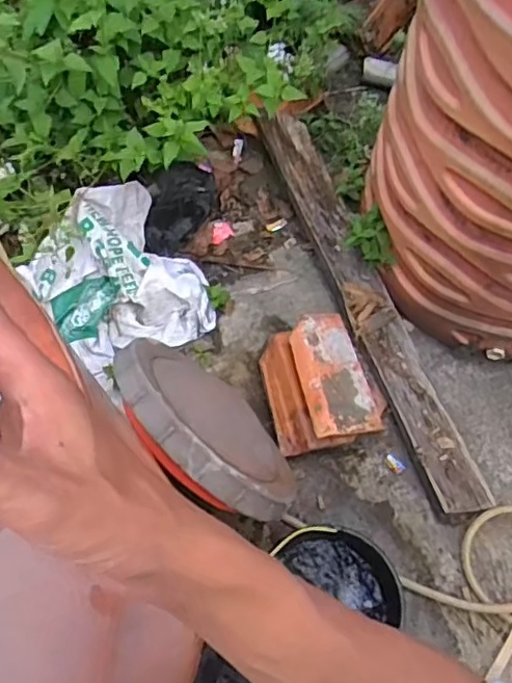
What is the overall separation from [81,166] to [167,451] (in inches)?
29.65

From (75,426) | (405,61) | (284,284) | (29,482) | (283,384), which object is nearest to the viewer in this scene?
(29,482)

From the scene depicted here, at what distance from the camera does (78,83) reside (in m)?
1.32

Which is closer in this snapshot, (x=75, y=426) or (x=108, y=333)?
(x=75, y=426)

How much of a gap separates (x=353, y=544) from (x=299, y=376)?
39.7 cm

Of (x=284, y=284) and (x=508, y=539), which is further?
(x=284, y=284)

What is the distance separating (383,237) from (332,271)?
0.519 ft

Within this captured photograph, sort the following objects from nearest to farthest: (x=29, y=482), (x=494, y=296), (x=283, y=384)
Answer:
(x=29, y=482)
(x=494, y=296)
(x=283, y=384)

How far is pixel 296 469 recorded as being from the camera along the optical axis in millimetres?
1410

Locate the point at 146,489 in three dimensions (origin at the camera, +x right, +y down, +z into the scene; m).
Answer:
(-0.043, 0.058, 0.238)

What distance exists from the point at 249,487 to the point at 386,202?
73.4 cm

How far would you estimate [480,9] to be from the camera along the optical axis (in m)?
0.91

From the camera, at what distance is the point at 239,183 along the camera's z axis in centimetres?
173.0

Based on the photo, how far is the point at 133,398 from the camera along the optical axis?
41.78 inches

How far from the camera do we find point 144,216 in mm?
1634

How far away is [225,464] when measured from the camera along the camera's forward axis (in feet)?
3.43

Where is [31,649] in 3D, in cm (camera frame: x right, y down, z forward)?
(-13.9, 19.1, 37.9)

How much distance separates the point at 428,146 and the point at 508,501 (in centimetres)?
83.2

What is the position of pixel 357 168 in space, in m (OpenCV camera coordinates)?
(0.284, -0.481, 1.684)

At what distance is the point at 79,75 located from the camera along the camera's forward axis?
131.3 centimetres

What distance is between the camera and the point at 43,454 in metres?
0.22

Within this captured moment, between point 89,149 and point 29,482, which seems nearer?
point 29,482

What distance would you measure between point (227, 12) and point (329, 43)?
16.87 inches
